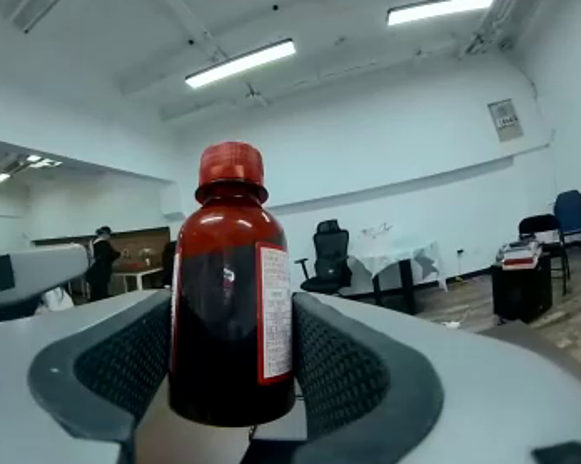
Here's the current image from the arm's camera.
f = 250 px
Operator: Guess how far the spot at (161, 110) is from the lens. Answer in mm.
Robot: It's roughly 3592 millimeters from the lens.
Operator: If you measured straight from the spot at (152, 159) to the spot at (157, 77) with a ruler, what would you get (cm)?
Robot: The distance is about 125.9 centimeters.
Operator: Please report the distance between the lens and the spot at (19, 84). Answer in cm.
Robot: Close to 125.1 centimeters.
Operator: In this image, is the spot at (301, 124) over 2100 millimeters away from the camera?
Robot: Yep.
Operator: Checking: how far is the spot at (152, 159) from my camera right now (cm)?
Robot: It's roughly 336.1 centimeters from the lens.
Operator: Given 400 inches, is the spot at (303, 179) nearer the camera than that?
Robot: Yep.
